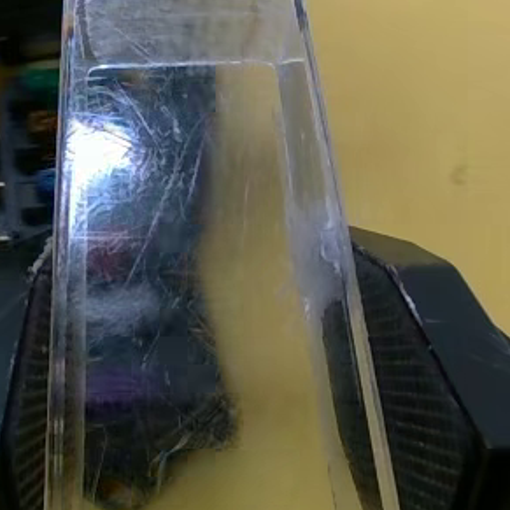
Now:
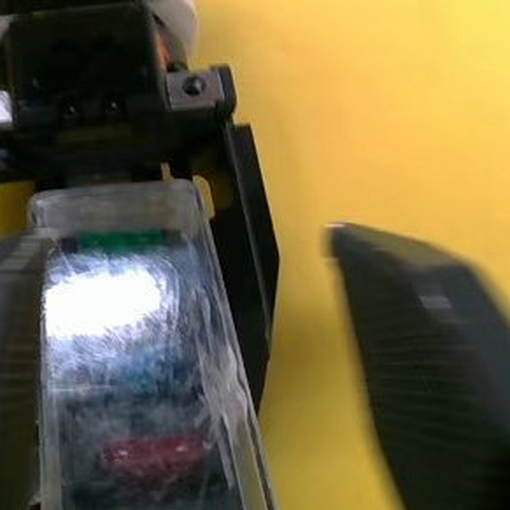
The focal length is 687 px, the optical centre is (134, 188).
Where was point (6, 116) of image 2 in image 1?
out of view
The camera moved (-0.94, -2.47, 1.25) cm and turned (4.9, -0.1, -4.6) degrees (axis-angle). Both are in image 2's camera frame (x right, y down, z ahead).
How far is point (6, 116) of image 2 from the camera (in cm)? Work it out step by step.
In image 1: out of view, so can't triangulate
Depth ≈ 16.4 cm
